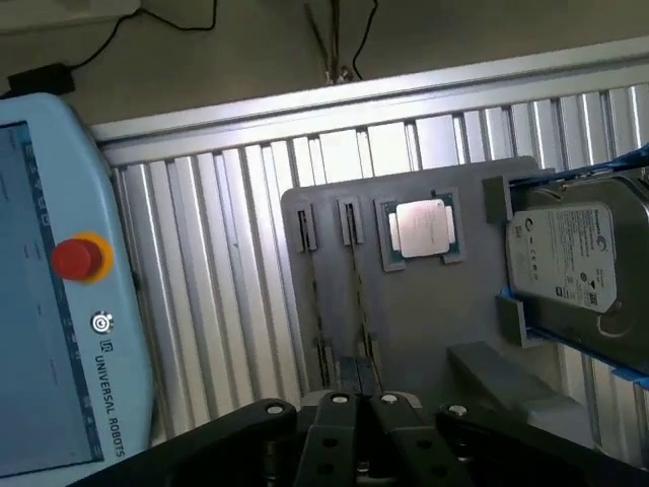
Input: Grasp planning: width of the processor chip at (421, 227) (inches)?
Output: 2.0 in
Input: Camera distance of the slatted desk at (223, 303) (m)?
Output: 0.339 m
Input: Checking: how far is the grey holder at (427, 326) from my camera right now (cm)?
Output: 32.4 cm
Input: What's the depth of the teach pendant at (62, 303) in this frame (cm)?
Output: 29.8 cm
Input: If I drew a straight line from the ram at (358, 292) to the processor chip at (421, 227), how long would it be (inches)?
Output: 2.8 in
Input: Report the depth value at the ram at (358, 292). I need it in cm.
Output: 32.2 cm
